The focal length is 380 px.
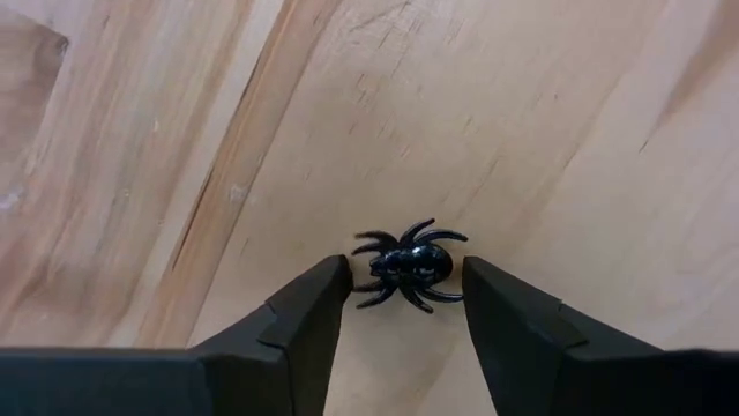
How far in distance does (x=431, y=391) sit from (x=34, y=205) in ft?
0.39

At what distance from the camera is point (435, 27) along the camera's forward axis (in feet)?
0.29

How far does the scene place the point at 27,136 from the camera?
3.65 inches

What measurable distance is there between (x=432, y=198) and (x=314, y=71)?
4.3cm

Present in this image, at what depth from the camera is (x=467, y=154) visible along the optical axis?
9.4 cm

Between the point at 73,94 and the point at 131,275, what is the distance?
0.157 ft

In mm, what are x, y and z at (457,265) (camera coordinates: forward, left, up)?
(101, -23, -15)

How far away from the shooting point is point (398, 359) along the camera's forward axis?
107mm

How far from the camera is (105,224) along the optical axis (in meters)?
0.10

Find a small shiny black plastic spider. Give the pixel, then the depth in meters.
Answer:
(407,267), 0.100 meters

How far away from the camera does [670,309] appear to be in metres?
0.10

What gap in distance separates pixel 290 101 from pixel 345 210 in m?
0.03

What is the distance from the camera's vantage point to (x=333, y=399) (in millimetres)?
110

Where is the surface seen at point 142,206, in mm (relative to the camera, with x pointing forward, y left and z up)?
(97, 60, 1)

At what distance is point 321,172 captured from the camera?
9.5 centimetres
